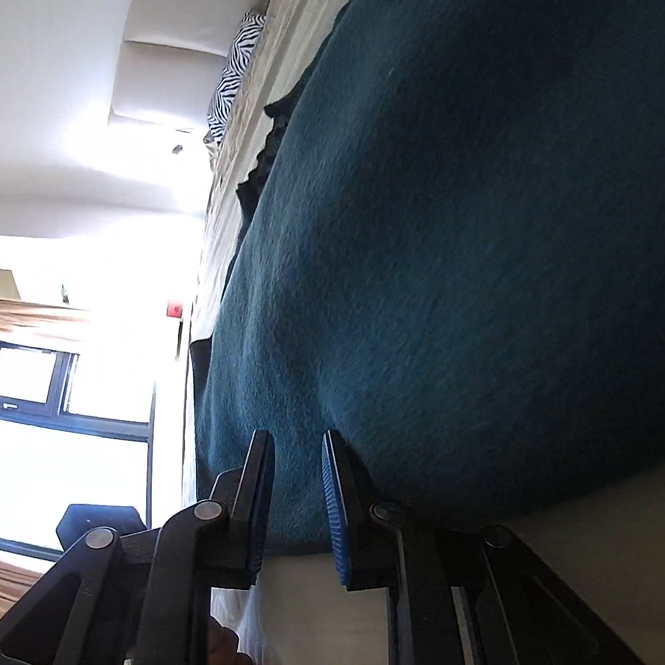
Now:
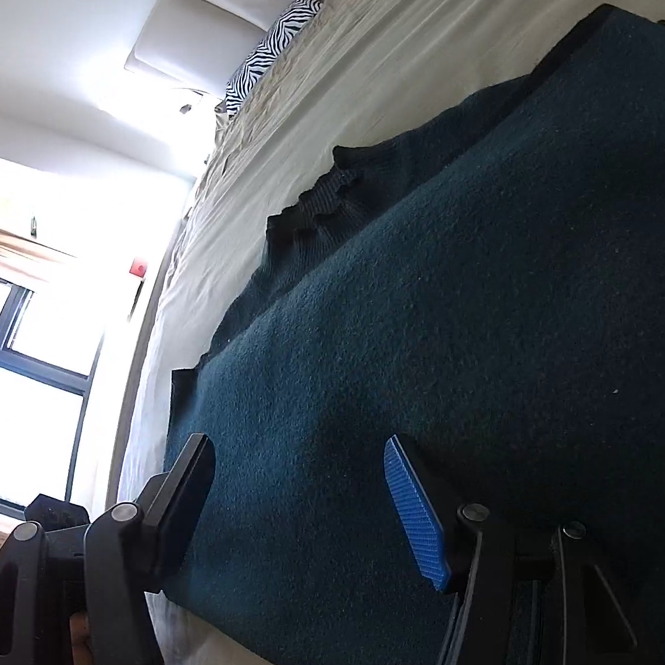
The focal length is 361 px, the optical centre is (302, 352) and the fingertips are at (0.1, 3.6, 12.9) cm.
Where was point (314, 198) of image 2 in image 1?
[267, 153]
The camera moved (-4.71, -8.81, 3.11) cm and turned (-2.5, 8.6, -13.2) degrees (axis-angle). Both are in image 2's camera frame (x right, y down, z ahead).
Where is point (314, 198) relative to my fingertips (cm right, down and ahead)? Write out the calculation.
Same point in image 1: (267, 153)
Lens distortion: too large to triangulate
Estimated depth ~ 26.6 cm
Right of the camera ~ 0.9 cm
Down from the camera ~ -12.2 cm
Offset = (right, down, depth) - fingertips = (0.9, -12.2, 26.6) - (0.1, 3.6, 12.9) = (0.8, -15.8, 13.7) cm
Would closing now pinch that exact spot? no
